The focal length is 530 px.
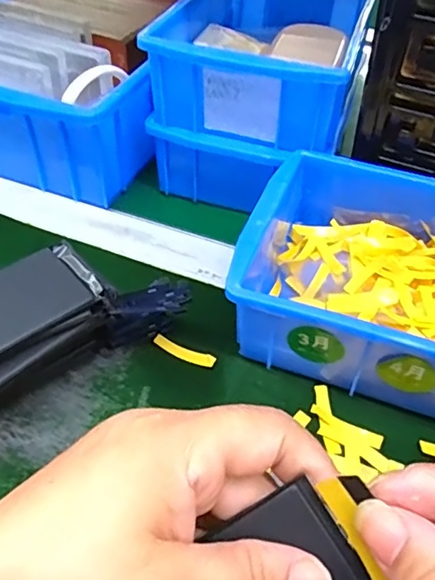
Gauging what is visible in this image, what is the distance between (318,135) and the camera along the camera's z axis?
33.1cm

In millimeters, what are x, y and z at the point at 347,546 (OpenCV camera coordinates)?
(39, 77, 162)

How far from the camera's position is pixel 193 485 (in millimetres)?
146

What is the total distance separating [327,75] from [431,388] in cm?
18.1

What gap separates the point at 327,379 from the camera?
296mm

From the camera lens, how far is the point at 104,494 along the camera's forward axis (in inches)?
5.35

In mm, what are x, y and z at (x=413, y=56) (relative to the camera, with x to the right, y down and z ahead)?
(107, -127, 282)

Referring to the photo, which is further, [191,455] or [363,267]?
[363,267]

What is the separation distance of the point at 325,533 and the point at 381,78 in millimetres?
240

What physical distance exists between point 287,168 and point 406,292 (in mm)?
103

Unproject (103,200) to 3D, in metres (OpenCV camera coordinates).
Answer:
(-0.084, -0.066, 0.391)

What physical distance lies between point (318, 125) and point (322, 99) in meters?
0.018

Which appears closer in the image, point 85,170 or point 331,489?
point 331,489

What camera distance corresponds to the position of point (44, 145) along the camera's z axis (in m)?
0.374

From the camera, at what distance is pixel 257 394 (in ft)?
0.960

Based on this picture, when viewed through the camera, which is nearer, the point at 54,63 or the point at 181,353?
the point at 181,353

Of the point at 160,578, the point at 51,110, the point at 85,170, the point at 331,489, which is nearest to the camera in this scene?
the point at 160,578

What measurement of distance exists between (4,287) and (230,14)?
34.2 centimetres

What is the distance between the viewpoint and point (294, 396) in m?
0.289

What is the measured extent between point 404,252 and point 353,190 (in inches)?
2.09

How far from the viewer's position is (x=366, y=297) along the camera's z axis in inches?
11.98

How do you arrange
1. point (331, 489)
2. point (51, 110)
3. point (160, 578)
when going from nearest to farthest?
1. point (160, 578)
2. point (331, 489)
3. point (51, 110)

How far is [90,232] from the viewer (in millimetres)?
377
